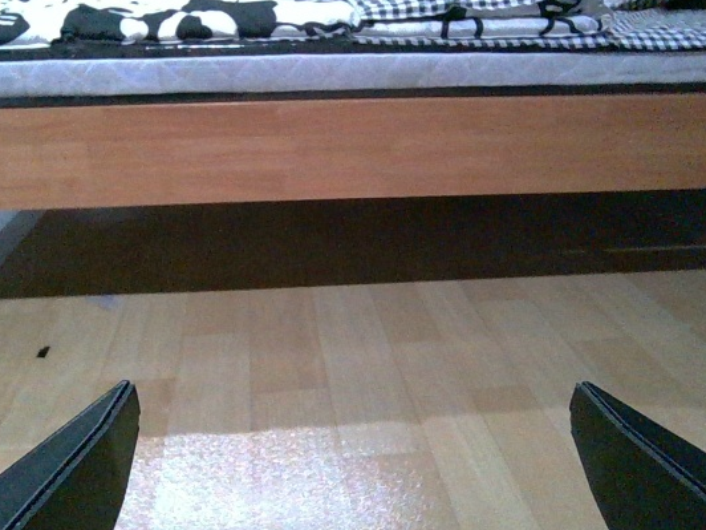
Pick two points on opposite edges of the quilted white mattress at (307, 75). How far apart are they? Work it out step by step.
True size ~ 5.4 cm
Edge pixels: (307, 54), (308, 90)
Apparent size = sqrt((308 - 307)**2 + (90 - 54)**2) = 36 px
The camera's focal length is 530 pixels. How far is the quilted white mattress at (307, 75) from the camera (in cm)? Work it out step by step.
Depth = focal length * true size / apparent size = 530 * 5.4 / 36 = 79.5 cm
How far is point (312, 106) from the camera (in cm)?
84.0
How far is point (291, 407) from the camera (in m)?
0.880
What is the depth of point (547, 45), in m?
0.883
